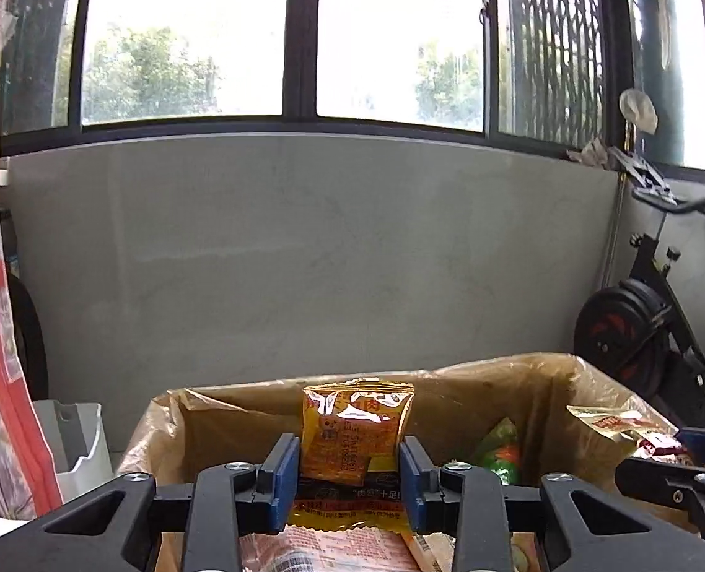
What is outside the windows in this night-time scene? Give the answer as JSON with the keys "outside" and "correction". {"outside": "green trees or bushes", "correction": "It is daytime, not night; bright light is coming through the windows."}
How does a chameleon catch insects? It shoots out its long, sticky tongue to grab them.
Relative to the orange snack packet at (356, 432), how far back does pixel (313, 341) sit? I need it in m. Answer in JSON. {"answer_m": 1.37}
From the camera's point of view, which is nearer: the white bin at (76, 445) or pixel (456, 302)? Answer in JSON. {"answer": "white bin at (76, 445)"}
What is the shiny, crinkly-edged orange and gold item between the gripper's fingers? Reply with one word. Packet
Find the distance between the spot at (207, 413) and the camera. I need it in m. Answer in JSON. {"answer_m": 0.28}
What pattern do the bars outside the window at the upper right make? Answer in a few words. A lattice of metal bars
